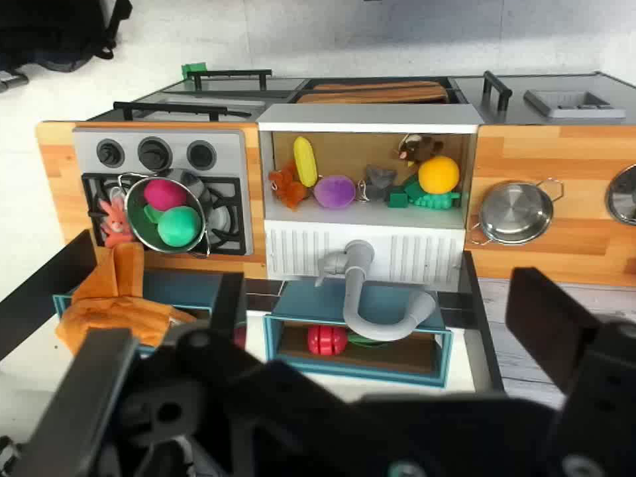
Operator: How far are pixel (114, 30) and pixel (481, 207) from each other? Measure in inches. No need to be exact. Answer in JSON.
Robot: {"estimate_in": 44}
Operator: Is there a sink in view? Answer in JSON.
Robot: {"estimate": true}
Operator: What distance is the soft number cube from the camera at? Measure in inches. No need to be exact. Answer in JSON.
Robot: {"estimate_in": null}
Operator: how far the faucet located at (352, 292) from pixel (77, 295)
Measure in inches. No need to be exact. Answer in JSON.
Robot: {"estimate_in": 16}
